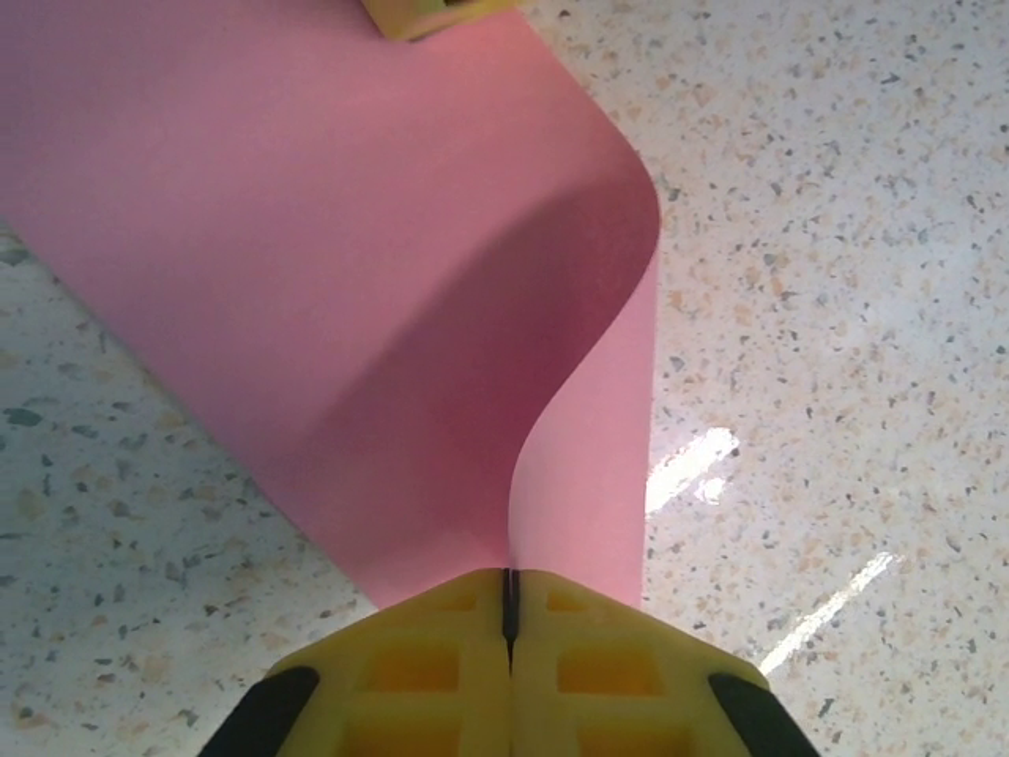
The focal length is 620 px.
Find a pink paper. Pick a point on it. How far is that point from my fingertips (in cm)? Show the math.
Where the fingertips would meet: pixel (512, 603), depth: about 9.3 cm
Pink paper: pixel (372, 248), depth: about 11.5 cm
Ahead = object depth - fingertip depth = 11.5 - 9.3 = 2.2 cm
Right of the fingertips: about -2.6 cm
Down from the fingertips: about -5.8 cm
Straight-line distance = sqrt(ahead^2 + right^2 + down^2) = sqrt(2.2^2 + (-2.6)^2 + (-5.8)^2) = 6.7 cm
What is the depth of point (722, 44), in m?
0.132
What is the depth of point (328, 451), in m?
0.115
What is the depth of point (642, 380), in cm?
13.2
